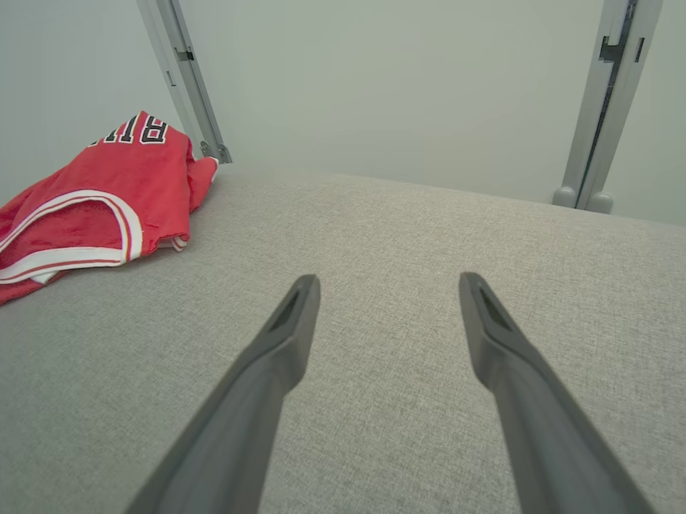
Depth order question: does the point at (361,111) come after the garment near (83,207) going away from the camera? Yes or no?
Yes.

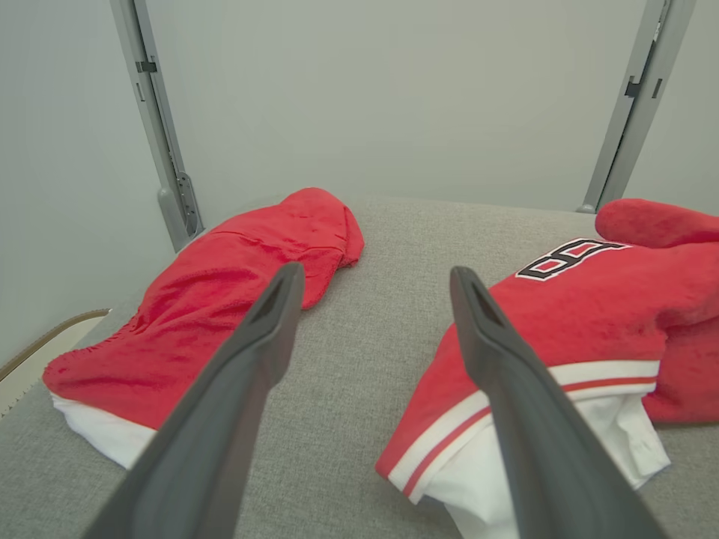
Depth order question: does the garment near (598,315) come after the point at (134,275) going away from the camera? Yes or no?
No.

